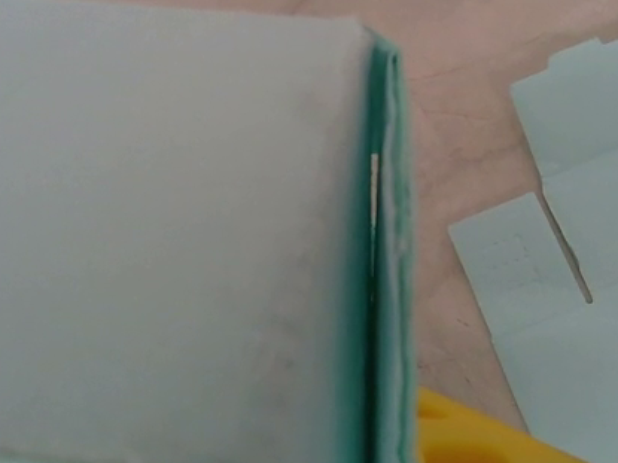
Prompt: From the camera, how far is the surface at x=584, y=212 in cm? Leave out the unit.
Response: 20.8

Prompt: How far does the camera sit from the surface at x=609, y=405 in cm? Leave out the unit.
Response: 19.3

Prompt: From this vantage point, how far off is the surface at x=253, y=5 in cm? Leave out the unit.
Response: 27.9

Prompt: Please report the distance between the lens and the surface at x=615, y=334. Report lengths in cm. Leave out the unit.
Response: 19.7

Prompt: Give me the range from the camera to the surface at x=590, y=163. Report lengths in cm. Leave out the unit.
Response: 21.0

